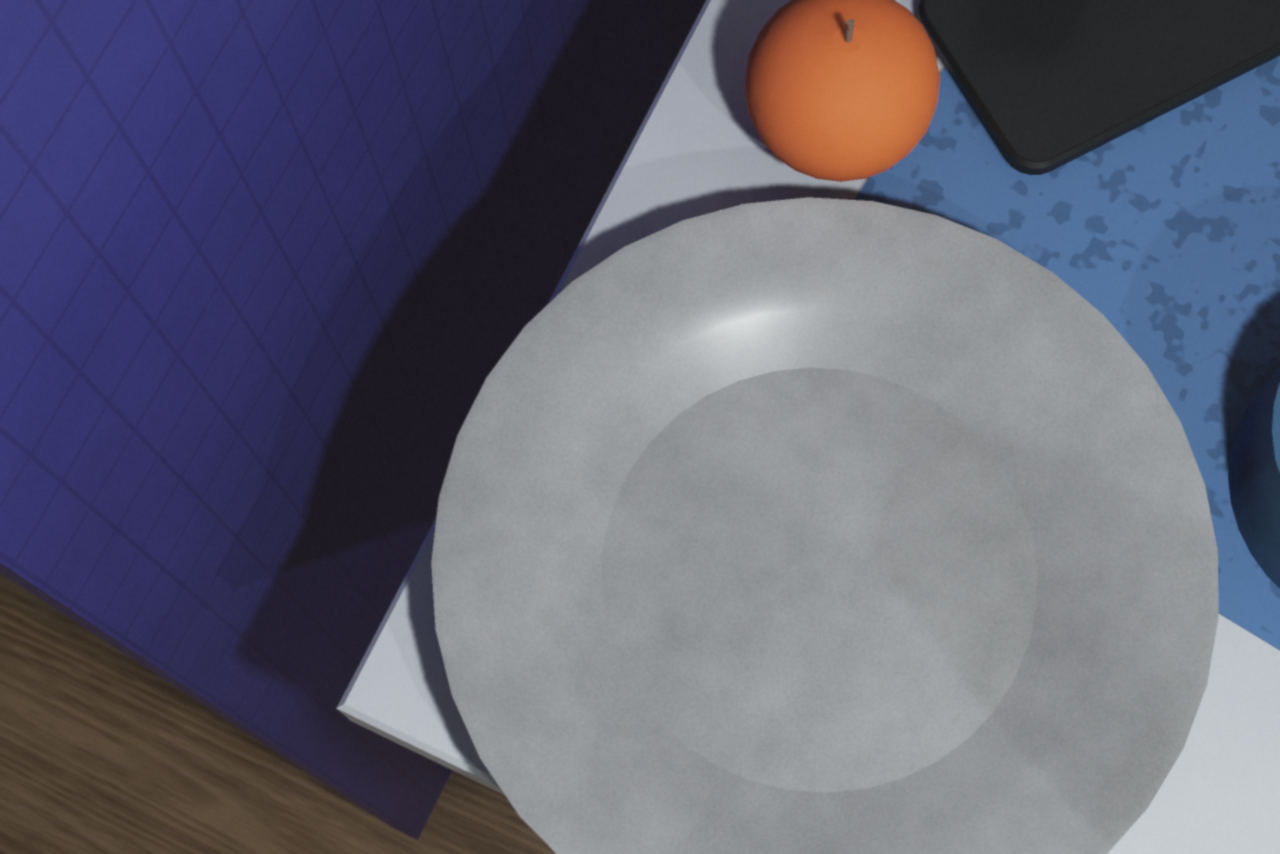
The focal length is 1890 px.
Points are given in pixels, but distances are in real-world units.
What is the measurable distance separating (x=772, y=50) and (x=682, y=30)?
0.40 meters

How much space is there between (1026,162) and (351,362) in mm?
256

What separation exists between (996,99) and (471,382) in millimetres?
331

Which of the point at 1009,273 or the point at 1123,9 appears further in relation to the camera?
the point at 1123,9

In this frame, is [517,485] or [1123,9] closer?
[517,485]

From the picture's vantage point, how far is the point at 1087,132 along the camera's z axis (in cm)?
61.8

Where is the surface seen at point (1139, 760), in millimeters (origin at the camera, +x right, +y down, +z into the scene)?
(143, 96, 542)

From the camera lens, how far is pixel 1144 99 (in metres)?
0.62

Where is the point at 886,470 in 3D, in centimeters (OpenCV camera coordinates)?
(7.7, 1.4, 59.0)

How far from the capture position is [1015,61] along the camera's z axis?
2.056 ft

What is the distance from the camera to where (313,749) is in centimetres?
88.4

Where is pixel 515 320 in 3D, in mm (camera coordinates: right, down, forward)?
(-60, -51, 904)

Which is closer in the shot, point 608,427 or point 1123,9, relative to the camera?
point 608,427

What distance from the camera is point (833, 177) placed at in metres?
0.60

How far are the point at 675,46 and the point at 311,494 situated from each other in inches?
14.54

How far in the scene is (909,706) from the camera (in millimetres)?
567

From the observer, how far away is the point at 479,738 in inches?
21.56

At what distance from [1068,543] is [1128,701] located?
5.2 cm

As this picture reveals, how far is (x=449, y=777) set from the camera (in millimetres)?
1241

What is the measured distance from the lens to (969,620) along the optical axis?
57.4 cm

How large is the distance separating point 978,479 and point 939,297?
0.06 metres
